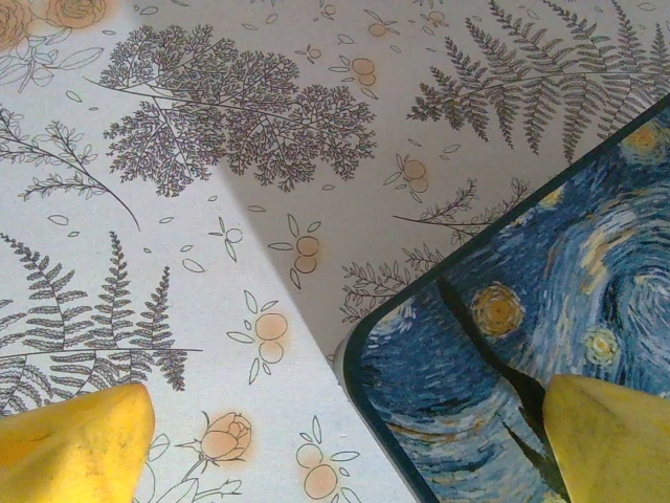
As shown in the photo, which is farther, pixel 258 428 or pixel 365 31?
pixel 365 31

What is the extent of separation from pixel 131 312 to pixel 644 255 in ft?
0.57

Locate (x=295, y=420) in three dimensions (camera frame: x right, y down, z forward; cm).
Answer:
(-1.7, 6.5, 15.8)

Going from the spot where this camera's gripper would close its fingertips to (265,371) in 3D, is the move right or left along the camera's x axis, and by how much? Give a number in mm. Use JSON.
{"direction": "left", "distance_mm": 31}

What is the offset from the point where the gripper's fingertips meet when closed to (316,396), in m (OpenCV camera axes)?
(-0.010, 0.023, 0.067)

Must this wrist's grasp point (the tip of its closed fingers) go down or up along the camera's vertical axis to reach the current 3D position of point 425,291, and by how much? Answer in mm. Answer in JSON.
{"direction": "up", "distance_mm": 25}

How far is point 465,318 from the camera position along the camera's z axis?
0.320 feet

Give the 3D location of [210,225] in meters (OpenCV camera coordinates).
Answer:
(-0.055, -0.011, 0.175)

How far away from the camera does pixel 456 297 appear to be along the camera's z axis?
0.10 meters

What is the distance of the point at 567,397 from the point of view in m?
0.08

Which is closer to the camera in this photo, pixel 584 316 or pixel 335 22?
pixel 584 316

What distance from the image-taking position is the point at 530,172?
19.5 cm

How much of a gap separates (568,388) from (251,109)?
169 mm

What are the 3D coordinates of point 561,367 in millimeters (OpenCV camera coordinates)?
(53, 27, 97)

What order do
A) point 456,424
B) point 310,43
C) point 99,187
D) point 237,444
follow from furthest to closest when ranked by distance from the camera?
1. point 310,43
2. point 99,187
3. point 237,444
4. point 456,424

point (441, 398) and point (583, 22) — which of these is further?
point (583, 22)

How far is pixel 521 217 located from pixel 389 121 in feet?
0.35

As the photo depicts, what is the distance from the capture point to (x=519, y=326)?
9.8 cm

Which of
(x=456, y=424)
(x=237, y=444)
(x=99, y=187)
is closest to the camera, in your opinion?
(x=456, y=424)

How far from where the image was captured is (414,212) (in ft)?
0.60

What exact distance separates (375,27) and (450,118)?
0.207 ft

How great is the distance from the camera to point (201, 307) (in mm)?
166

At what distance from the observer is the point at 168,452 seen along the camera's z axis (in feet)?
0.50

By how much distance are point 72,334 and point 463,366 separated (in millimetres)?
148

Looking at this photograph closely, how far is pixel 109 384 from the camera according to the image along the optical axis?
0.510 feet

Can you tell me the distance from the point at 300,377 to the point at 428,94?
0.481ft

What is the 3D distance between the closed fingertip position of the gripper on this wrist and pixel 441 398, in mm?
22
